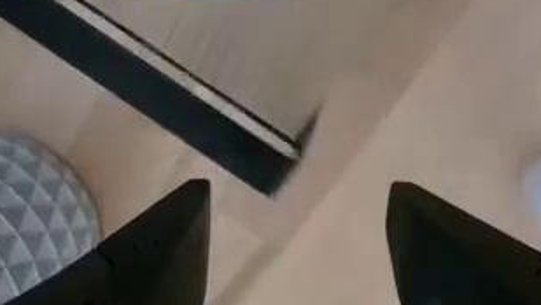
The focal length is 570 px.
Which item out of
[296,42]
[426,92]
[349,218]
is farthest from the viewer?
[349,218]

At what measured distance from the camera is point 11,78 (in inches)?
12.97

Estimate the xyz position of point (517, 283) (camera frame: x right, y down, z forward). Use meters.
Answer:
(0.029, 0.015, 0.069)

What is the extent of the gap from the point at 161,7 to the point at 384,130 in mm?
178

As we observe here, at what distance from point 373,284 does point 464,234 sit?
0.862ft

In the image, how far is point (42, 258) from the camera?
0.960ft

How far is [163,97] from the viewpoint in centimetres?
13.0

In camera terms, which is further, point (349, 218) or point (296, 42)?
point (349, 218)

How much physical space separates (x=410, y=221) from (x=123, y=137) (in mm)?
262

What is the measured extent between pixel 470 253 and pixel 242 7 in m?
0.095

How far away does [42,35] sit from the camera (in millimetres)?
130

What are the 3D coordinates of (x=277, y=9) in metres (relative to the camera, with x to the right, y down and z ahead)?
(0.002, -0.038, 0.148)

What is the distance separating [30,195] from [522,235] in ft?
0.868

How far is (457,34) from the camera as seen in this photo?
0.281 meters

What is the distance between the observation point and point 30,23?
130 millimetres

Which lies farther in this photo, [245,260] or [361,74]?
[245,260]

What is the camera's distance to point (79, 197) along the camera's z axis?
337mm

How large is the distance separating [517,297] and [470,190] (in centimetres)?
25.4

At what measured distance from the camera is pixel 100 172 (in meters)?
0.341

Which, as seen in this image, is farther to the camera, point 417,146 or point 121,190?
point 121,190

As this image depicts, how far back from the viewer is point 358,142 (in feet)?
1.013

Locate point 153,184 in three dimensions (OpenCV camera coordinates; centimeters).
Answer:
(-7.0, 1.9, 33.8)

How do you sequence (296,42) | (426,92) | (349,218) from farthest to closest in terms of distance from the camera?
(349,218)
(426,92)
(296,42)
